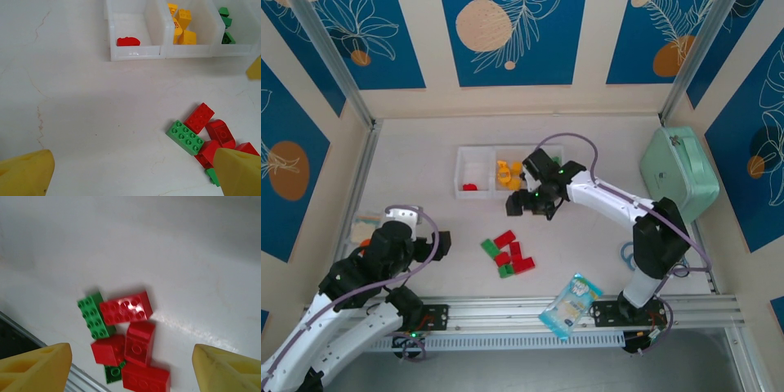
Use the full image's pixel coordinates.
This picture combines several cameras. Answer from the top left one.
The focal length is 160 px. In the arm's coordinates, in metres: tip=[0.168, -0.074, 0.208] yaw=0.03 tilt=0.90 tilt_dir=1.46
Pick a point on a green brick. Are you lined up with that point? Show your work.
Green brick: pixel (185, 137)
Spot straight below the gripper: (112, 167)
Offset right in the image ≈ 0.131 m
Offset up in the image ≈ 0.050 m
Image right, in the arm's axes = (cos(yaw), sin(yaw)) = (cos(0.03), sin(0.03)) = (1.000, 0.030)
Image up, in the arm's axes = (-sin(yaw), cos(yaw)) = (-0.030, 1.000)
Move = offset right · image right + offset up · image up = 0.131 · (1.000, 0.030) + 0.050 · (-0.030, 1.000) = (0.130, 0.054) m
Goal = tip + move = (0.168, -0.074) + (0.130, 0.054) = (0.298, -0.020) m
Distance to move = √(0.130² + 0.054²) = 0.141 m
Lined up (within 0.02 m)? 0.141 ≥ 0.02, so no
